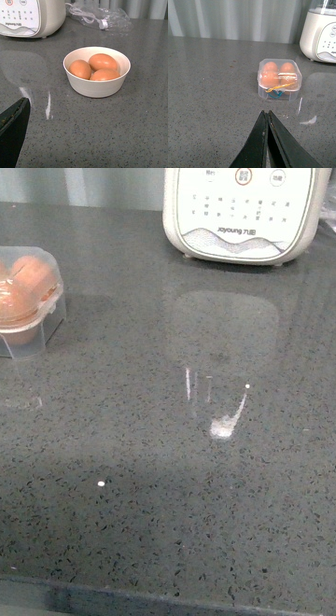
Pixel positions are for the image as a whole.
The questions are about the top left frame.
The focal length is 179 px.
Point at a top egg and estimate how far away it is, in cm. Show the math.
Location: (103, 61)
Edges: (88, 62), (116, 61)
Apparent size = √((116 − 88)² + (62 − 61)²) = 28 px
Real size ≈ 5.5 cm
Depth = focal length × real size ÷ apparent size = 179 × 5.5 ÷ 28 = 35.2 cm
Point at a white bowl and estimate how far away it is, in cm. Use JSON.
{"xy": [97, 84], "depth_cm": 27.7}
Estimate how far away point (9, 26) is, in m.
0.472
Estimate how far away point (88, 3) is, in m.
0.680
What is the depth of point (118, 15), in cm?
60.0
